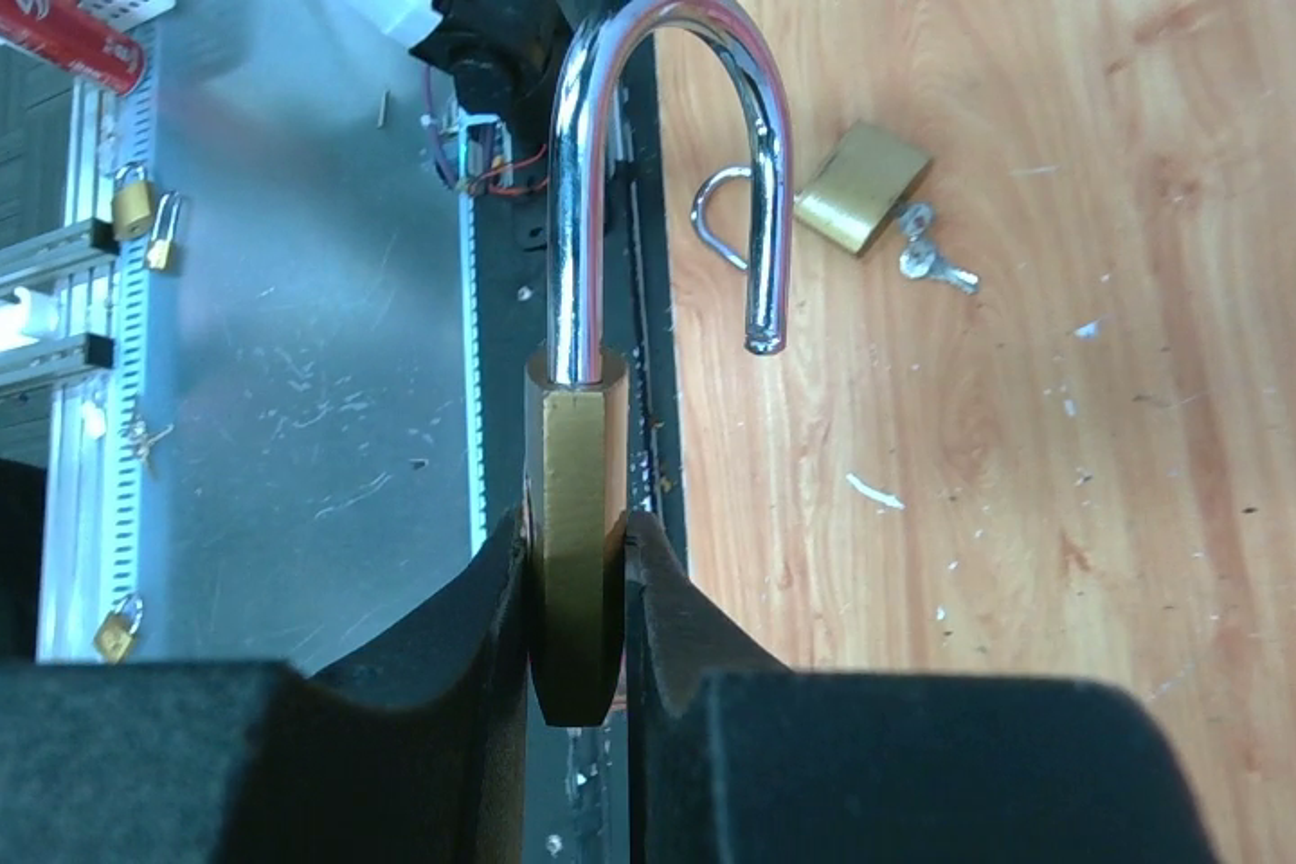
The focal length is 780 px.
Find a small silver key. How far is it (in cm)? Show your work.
Location: (926, 265)
Opposite edges: (903, 254), (971, 272)
Span in the image = √((971 - 903)² + (272 - 254)²) = 70 px
Actual span ≈ 3.7 cm
Distance from the camera = focal length · actual span / span in the image = 780 · 3.7 / 70 = 41.2 cm
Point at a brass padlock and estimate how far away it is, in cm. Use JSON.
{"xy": [162, 251], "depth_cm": 67.6}
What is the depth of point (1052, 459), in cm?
39.6
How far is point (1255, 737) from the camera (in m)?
0.348
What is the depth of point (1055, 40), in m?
0.424
